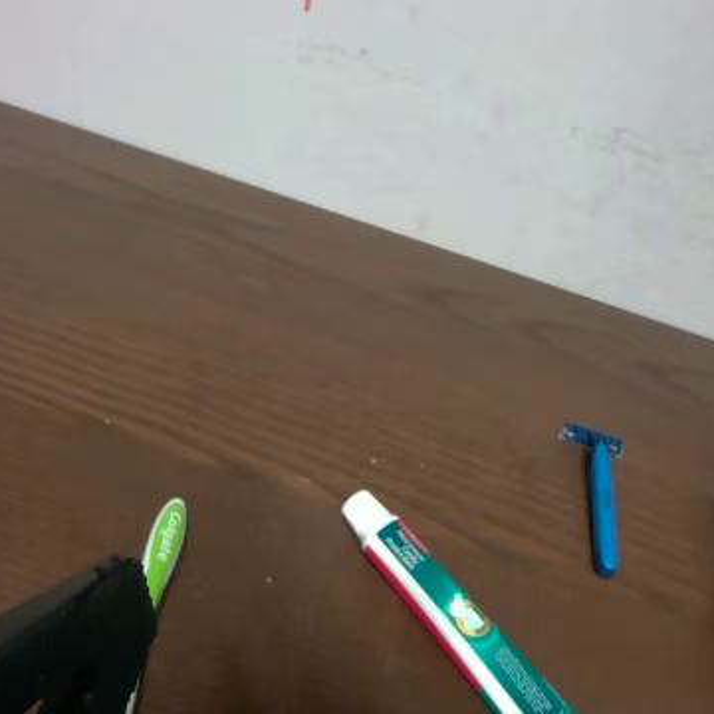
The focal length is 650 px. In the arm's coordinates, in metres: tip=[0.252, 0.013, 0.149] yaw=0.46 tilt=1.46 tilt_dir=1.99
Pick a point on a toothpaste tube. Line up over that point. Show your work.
Toothpaste tube: pixel (496, 667)
Spot straight below the gripper: below the picture
Gap right in the picture ~ 0.070 m
Gap up in the picture ~ 0.086 m
Picture right, in the arm's axes = (cos(yaw), sin(yaw)) = (cos(0.46), sin(0.46)) = (0.896, 0.444)
Picture up, in the arm's axes = (-sin(yaw), cos(yaw)) = (-0.444, 0.896)
Move = gap right * picture right + gap up * picture up = 0.070 * (0.896, 0.444) + 0.086 * (-0.444, 0.896) = (0.025, 0.108) m
Goal = tip + move = (0.252, 0.013) + (0.025, 0.108) = (0.277, 0.121) m
Distance to move = sqrt(0.025**2 + 0.108**2) = 0.111 m
Lined up already (within 0.02 m)? 0.111 >= 0.02, so no
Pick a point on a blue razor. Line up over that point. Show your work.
Blue razor: pixel (605, 445)
Spot straight below the gripper: below the picture
Gap right in the picture ~ 0.154 m
Gap up in the picture ~ 0.248 m
Picture right, in the arm's axes = (cos(yaw), sin(yaw)) = (cos(0.46), sin(0.46)) = (0.896, 0.444)
Picture up, in the arm's axes = (-sin(yaw), cos(yaw)) = (-0.444, 0.896)
Move = gap right * picture right + gap up * picture up = 0.154 * (0.896, 0.444) + 0.248 * (-0.444, 0.896) = (0.028, 0.291) m
Goal = tip + move = (0.252, 0.013) + (0.028, 0.291) = (0.280, 0.304) m
Distance to move = sqrt(0.028**2 + 0.291**2) = 0.292 m
Lined up already (within 0.02 m)? 0.292 >= 0.02, so no
